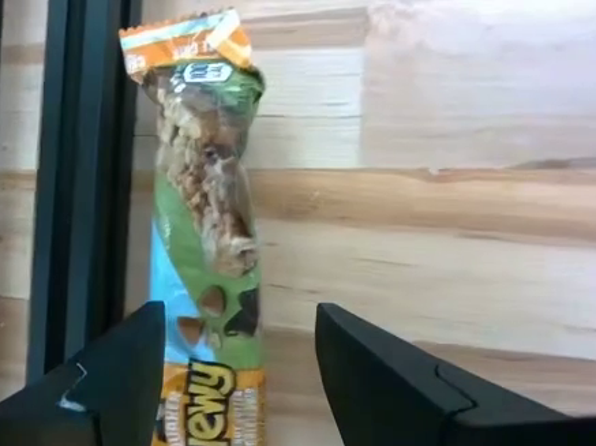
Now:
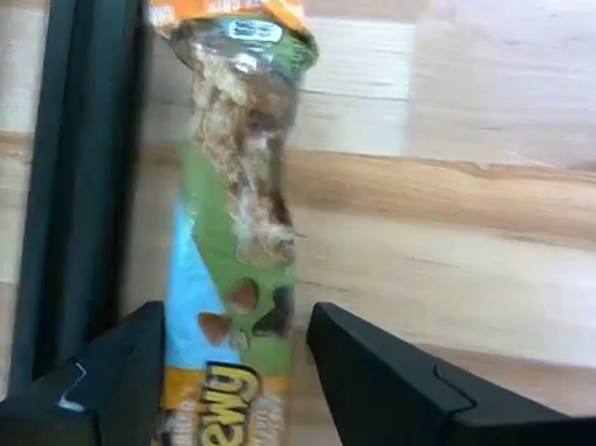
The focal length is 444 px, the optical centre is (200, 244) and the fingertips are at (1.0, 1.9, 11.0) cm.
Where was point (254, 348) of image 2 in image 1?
[227, 347]
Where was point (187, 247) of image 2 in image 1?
[163, 260]
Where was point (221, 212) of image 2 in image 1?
[188, 229]
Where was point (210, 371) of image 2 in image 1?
[191, 368]
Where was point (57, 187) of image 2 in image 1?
[59, 215]
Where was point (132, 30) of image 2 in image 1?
[116, 76]
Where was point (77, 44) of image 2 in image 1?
[68, 91]
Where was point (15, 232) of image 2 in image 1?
[29, 255]
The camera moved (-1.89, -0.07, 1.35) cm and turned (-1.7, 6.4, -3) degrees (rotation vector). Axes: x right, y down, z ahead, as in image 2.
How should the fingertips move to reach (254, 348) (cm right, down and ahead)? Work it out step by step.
Match in image 1: (227, 347)
Lens distortion: small
With the camera's turn undone = (227, 347) rotated by (1.7, -6.4, 3) degrees = (172, 333)
Shift in x = 172 − 254 = -82 px
Pixels from centre = 172 − 200 = -28 px
Depth = (focal length × move right − pixels from centre × move ahead) / shift = (444 × (-1.89) − (-28) × 1.35) / (-82) = (-839.16 − (-37.8)) / (-82) = -801.36 / (-82) = 9.8 cm
Right of the camera = (x − centre x) × depth / focal length = (254 − 200) × 9.8 / 444 = 1.2 cm
Down from the camera = (y − centre y) × depth / focal length = (348 − 244) × 9.8 / 444 = 2.3 cm
From the fingertips = (right, down, depth) − fingertips = (1.2, 2.3, 9.8) − (1.0, 1.9, 11.0) = (0.2, 0.4, -1.2) cm
Between the fingers? yes
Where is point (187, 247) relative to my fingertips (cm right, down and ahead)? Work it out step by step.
Match in image 1: (163, 260)
Lens distortion: small
With the camera's turn undone = (163, 260) rotated by (1.7, -6.4, 3) degrees = (112, 244)
Shift in x = 112 − 187 = -75 px
Pixels from centre = 112 − 200 = -88 px
Depth = (focal length × move right − pixels from centre × move ahead) / shift = (444 × (-1.89) − (-88) × 1.35) / (-75) = (-839.16 − (-118.8)) / (-75) = -720.36 / (-75) = 9.6 cm
Right of the camera = (x − centre x) × depth / focal length = (187 − 200) × 9.6 / 444 = -0.3 cm
Down from the camera = (y − centre y) × depth / focal length = (247 − 244) × 9.6 / 444 = 0.1 cm
From the fingertips = (right, down, depth) − fingertips = (-0.3, 0.1, 9.6) − (1.0, 1.9, 11.0) = (-1.3, -1.8, -1.4) cm
Between the fingers? no
